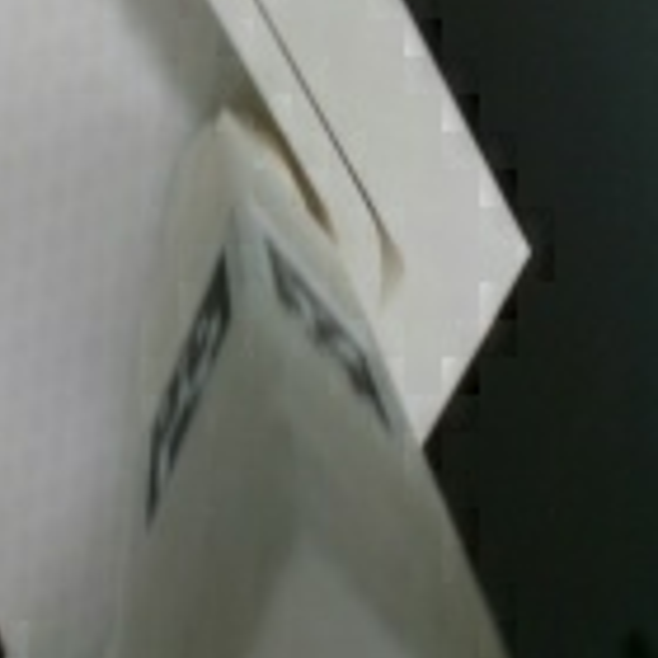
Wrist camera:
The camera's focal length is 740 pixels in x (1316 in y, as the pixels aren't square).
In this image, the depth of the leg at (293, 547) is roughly 5.5 cm.
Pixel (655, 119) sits 20.2 cm from the camera.
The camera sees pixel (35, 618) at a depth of 18.9 cm.
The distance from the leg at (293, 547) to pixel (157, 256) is 12.4 cm.
